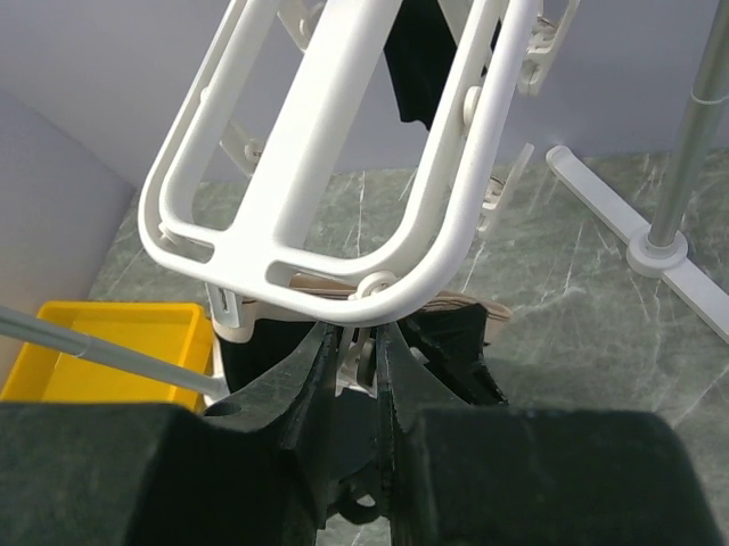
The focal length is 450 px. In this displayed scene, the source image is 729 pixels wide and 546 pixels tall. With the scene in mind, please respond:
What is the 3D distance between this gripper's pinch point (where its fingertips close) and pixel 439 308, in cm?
20.9

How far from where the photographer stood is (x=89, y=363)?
77.4 centimetres

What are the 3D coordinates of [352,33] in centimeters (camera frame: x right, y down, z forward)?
(-0.7, -8.0, 15.0)

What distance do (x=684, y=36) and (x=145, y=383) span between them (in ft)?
2.738

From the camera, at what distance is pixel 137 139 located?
0.812m

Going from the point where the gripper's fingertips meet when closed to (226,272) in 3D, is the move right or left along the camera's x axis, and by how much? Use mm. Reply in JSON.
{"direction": "left", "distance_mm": 41}

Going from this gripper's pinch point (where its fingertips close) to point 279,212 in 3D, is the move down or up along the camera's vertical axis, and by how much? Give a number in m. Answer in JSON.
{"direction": "up", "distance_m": 0.037}

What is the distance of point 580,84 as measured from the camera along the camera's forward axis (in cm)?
51.2

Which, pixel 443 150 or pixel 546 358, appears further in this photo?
pixel 546 358

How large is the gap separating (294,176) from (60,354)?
882 millimetres

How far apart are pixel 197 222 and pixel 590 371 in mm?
695

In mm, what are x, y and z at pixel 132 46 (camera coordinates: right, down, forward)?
(-334, -313, 615)

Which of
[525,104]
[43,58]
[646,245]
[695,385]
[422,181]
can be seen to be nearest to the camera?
[422,181]

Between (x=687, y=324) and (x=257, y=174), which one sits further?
(x=687, y=324)

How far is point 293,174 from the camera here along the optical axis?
5.62 inches

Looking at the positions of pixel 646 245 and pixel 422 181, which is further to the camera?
pixel 646 245

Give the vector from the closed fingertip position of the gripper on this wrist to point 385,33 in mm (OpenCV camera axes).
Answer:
(10, -103, 9)

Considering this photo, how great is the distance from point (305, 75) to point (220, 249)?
66 millimetres

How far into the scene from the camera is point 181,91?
676mm

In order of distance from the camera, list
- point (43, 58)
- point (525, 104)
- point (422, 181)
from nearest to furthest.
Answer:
1. point (422, 181)
2. point (525, 104)
3. point (43, 58)

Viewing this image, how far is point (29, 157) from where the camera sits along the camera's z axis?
2.568 ft

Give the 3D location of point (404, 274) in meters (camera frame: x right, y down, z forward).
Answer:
(0.009, 0.001, 0.123)

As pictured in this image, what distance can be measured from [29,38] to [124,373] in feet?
1.712

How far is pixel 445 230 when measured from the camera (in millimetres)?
114

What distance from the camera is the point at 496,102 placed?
0.384 ft

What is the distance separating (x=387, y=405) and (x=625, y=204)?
0.556 m

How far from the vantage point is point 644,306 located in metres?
0.500
